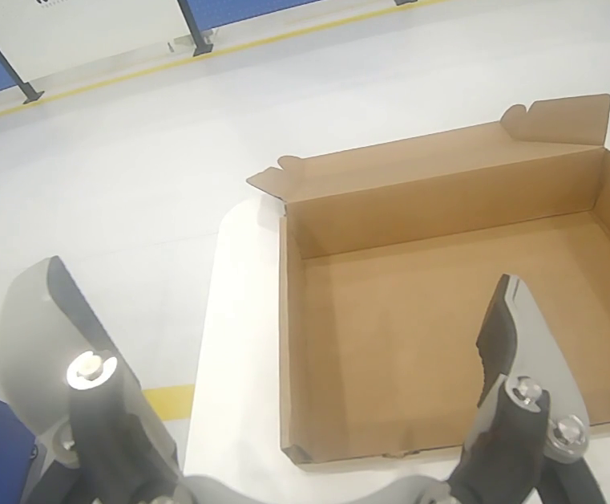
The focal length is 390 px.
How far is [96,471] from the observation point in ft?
0.217

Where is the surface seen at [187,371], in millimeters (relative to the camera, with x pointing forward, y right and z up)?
(1243, -384, -388)

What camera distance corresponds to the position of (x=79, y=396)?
0.072 meters

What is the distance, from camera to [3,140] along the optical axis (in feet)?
9.303

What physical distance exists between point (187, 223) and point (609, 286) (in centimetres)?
161.2

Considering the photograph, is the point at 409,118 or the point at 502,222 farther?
the point at 409,118

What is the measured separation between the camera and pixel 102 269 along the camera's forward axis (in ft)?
5.414

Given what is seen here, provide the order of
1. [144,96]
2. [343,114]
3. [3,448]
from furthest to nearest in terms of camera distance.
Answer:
[144,96]
[343,114]
[3,448]

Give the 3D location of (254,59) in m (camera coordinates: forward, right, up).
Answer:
(2.717, -0.356, 1.352)

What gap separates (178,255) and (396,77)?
4.994 feet

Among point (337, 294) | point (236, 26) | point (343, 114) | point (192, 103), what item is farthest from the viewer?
point (236, 26)

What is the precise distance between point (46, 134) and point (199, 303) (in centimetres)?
220.2

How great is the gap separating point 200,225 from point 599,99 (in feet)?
4.987

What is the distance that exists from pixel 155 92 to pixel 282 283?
9.399 feet

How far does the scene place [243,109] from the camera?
7.479ft

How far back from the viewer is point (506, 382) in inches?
3.18

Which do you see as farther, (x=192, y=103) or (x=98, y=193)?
(x=192, y=103)

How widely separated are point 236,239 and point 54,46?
11.838ft

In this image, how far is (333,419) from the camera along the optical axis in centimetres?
30.2

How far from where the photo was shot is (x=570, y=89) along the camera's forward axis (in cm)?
172.8

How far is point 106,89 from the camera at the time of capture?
299.9 cm

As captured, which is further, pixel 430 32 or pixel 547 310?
pixel 430 32

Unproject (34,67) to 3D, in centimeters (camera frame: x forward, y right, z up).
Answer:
(315.5, -225.4, 154.0)
